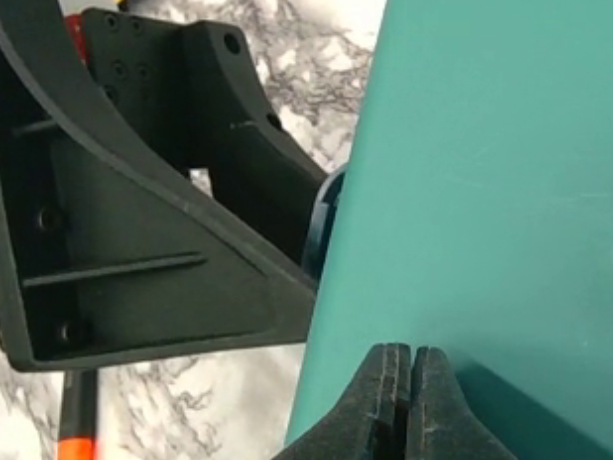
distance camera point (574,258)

about 13.3 centimeters

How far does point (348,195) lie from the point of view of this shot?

about 17.2 centimeters

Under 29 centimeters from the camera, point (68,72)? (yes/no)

yes

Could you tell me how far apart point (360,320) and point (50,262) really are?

about 9.5 centimeters

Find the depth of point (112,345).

about 21.7 centimeters

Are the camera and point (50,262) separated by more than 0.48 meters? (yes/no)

no

